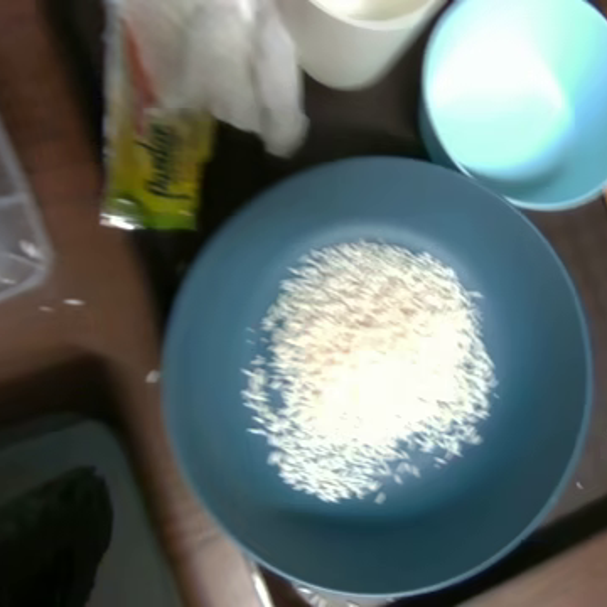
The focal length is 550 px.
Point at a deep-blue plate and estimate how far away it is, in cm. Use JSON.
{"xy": [390, 548], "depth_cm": 27.5}
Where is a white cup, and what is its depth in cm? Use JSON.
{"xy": [353, 34], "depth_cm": 23.4}
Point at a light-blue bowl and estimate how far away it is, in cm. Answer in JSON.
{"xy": [533, 107], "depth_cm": 32.6}
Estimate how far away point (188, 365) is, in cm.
25.0
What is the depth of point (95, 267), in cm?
28.2
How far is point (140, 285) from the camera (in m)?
0.286
